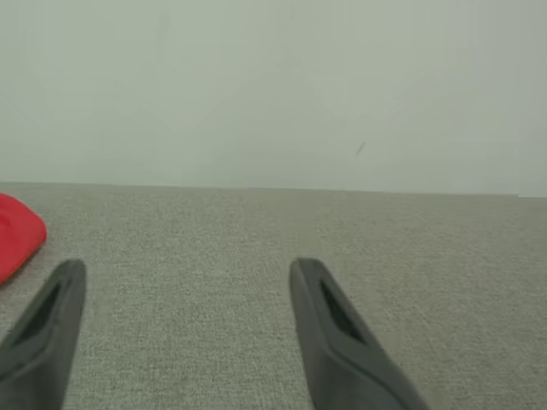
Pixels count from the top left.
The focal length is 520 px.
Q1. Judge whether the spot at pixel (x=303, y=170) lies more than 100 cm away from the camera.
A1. no

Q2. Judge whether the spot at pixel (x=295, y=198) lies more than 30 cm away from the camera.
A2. yes

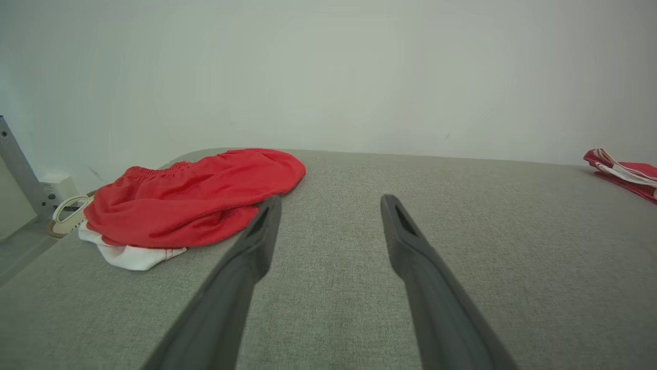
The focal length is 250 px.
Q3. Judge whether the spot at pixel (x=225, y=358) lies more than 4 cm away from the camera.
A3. yes

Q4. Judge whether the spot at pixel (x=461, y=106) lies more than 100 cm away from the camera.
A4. no

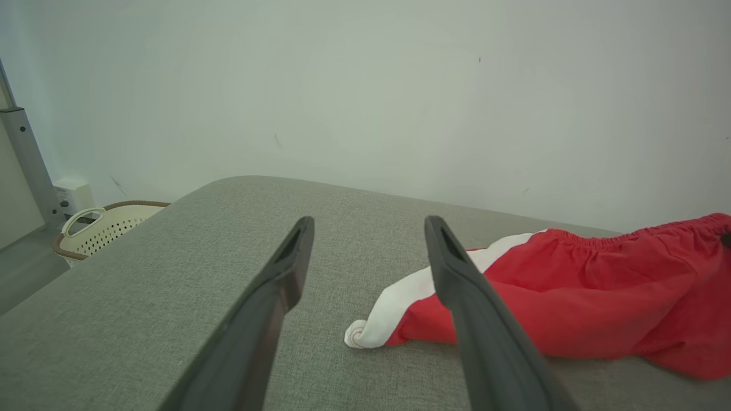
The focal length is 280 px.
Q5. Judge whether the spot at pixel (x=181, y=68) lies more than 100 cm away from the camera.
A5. no

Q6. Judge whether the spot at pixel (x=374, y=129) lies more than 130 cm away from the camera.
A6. no

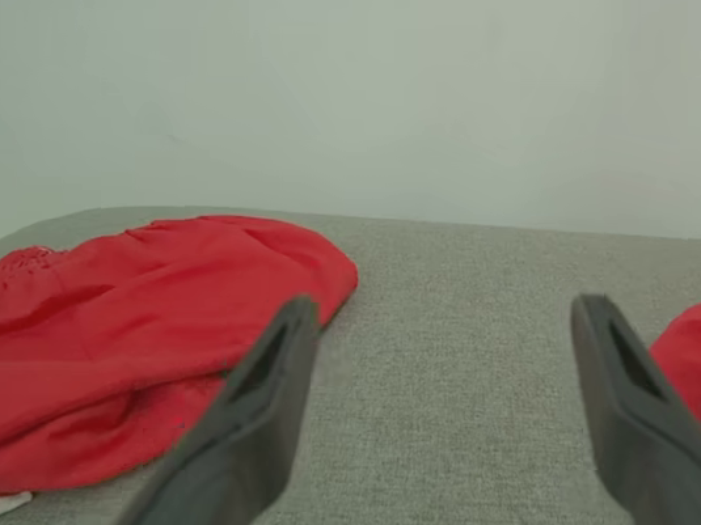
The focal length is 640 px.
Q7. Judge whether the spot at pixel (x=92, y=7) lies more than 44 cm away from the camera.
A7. yes

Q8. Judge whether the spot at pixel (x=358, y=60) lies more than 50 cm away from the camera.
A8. yes

